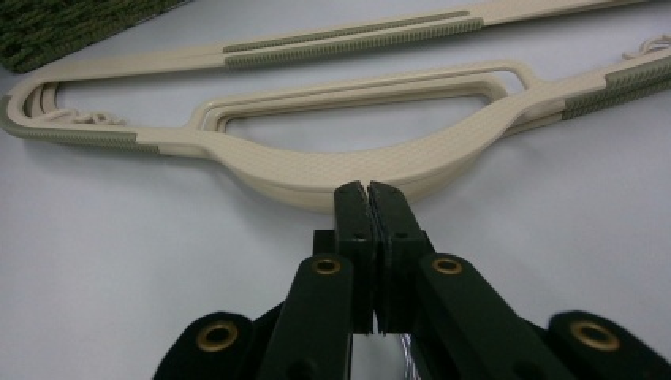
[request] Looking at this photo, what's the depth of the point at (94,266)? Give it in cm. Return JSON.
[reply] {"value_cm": 16}
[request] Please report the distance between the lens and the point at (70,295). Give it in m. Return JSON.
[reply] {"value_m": 0.15}
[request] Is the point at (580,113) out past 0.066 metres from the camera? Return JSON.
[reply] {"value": true}
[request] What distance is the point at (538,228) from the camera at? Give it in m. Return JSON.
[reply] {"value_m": 0.14}
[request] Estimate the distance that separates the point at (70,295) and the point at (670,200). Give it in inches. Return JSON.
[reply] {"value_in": 10}
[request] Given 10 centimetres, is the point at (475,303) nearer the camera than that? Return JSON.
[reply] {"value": true}
